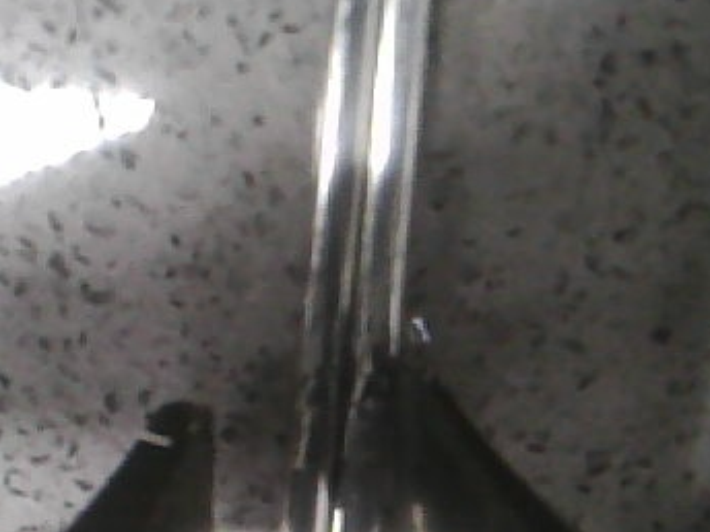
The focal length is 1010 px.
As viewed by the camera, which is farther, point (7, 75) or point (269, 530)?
point (269, 530)

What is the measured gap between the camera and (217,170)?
0.389 ft

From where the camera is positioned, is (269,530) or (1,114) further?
(269,530)

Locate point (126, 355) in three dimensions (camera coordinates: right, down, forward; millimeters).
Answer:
(-28, 11, 126)

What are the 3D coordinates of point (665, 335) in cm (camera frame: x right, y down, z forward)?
(3.9, 0.8, 13.1)

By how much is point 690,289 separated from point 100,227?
0.238ft

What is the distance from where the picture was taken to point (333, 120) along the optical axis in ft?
0.387

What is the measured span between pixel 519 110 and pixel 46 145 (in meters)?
0.055

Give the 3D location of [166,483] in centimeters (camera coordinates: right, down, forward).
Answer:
(-1.7, 2.0, 9.2)

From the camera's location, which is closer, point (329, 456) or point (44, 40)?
point (44, 40)

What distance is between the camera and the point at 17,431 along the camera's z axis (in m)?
0.128

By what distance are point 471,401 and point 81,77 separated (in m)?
0.063

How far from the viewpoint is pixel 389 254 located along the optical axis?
0.407 feet

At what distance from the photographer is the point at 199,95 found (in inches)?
4.54

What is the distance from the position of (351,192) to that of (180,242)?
21 mm

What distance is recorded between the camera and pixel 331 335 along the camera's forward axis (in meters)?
0.127

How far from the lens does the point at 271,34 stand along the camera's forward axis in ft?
0.373

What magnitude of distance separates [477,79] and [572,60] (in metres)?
0.011

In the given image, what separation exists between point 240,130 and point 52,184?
23mm

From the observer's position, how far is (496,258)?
12.6 centimetres

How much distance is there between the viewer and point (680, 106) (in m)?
0.121
